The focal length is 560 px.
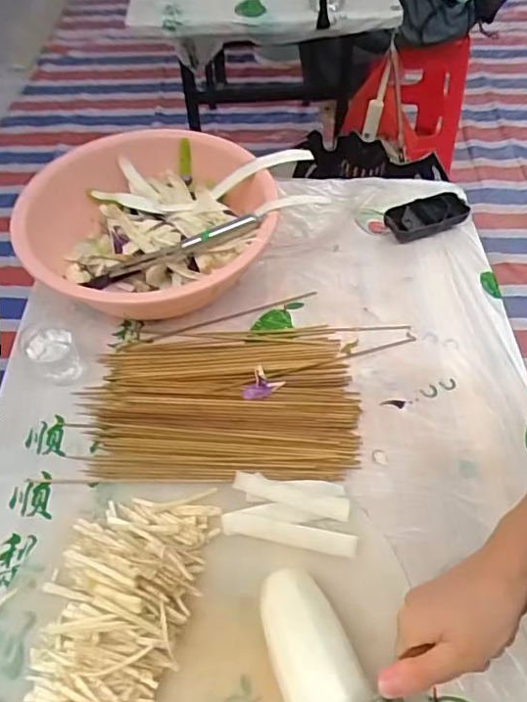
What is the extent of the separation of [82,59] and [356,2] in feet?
4.365

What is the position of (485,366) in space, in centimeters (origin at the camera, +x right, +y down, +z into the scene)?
(24.4, 1.7, 61.2)

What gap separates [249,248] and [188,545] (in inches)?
12.03

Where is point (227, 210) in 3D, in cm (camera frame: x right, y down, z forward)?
(-4.4, -17.1, 68.3)

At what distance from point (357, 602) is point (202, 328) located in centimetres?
32.7

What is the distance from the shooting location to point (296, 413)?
1.863ft

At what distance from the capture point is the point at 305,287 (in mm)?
678

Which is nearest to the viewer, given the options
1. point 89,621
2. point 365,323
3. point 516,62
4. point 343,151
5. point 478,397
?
point 89,621

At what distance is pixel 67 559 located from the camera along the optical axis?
1.554 feet

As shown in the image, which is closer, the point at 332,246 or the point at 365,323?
the point at 365,323

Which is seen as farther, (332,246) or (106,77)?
(106,77)

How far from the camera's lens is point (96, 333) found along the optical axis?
0.629m

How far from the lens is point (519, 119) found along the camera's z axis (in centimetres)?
200.1

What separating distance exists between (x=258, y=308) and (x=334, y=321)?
0.091m

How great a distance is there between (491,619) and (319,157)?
114.7 centimetres

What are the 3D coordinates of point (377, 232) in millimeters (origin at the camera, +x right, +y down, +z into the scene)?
(151, -157, 739)

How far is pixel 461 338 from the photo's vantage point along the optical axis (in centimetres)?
63.5

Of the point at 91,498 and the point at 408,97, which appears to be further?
the point at 408,97

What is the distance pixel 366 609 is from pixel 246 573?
106mm

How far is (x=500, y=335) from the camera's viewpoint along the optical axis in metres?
0.640

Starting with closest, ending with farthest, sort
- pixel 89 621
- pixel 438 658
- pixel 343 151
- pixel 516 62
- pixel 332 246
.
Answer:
pixel 438 658 < pixel 89 621 < pixel 332 246 < pixel 343 151 < pixel 516 62

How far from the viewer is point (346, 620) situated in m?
0.461

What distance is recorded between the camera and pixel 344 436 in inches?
21.90
